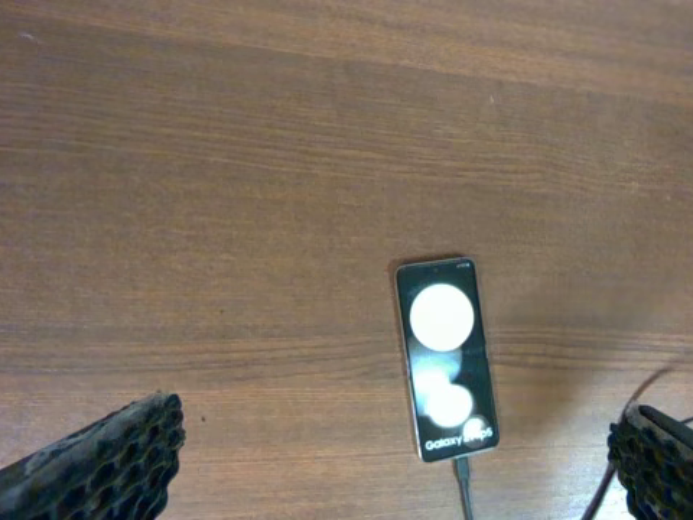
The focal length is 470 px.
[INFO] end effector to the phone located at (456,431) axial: 22.1cm
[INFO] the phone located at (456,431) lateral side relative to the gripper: Right
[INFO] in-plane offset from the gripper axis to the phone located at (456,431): 4.2cm right, 23.1cm down
